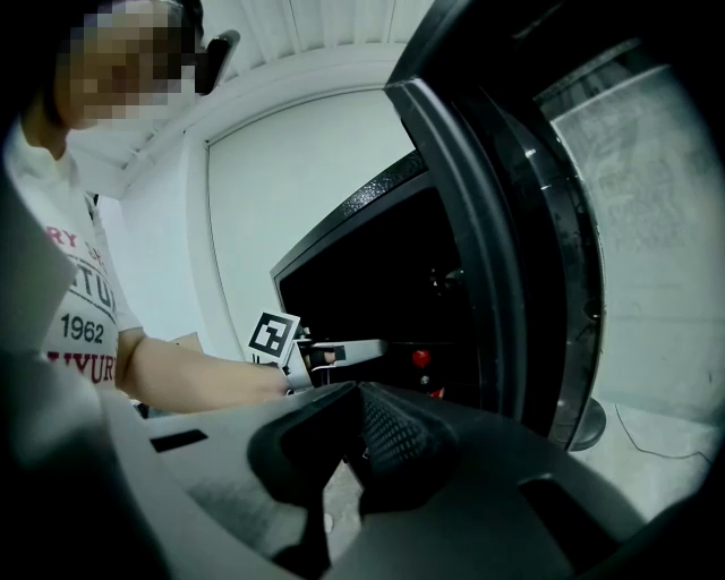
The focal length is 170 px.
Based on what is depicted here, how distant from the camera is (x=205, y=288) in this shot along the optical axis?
83.4 cm

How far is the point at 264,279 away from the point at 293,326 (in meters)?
0.909

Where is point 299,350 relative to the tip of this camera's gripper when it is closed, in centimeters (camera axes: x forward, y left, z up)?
(8.9, 7.0, -1.8)

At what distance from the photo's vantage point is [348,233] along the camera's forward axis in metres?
0.160

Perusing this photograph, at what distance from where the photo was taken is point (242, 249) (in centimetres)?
93.5

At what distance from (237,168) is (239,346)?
1256 mm

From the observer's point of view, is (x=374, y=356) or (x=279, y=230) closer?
(x=374, y=356)

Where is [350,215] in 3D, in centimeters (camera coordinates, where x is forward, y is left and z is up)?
(15.0, 1.1, 7.1)

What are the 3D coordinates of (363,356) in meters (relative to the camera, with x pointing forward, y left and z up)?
(0.219, -0.001, -0.085)

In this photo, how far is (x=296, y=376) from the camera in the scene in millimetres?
185

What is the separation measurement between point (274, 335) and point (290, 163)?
3.916 feet

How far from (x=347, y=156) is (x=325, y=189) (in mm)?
262

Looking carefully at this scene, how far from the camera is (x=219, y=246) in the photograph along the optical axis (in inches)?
36.57

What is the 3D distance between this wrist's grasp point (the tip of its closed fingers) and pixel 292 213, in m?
1.062

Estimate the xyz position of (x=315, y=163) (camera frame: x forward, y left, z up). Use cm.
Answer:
(91.4, 29.8, 81.7)

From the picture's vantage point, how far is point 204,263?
85.2 cm

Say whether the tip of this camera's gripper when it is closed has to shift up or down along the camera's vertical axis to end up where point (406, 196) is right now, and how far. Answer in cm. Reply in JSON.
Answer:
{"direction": "up", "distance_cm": 12.1}

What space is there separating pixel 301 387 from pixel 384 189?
0.230 metres

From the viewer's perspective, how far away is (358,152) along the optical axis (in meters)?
0.887

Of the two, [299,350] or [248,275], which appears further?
[248,275]

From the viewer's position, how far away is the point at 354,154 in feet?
2.928

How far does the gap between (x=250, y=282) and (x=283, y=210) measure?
489 mm

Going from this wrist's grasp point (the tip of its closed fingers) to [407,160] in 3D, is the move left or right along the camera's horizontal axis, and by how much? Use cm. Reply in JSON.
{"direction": "right", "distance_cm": 3.8}

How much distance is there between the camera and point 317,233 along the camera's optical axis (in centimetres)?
19.0

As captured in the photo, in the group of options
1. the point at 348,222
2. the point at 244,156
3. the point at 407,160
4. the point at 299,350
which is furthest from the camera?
the point at 244,156

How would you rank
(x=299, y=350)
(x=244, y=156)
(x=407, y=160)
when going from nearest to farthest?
(x=407, y=160), (x=299, y=350), (x=244, y=156)

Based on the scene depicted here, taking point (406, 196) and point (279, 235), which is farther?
point (279, 235)
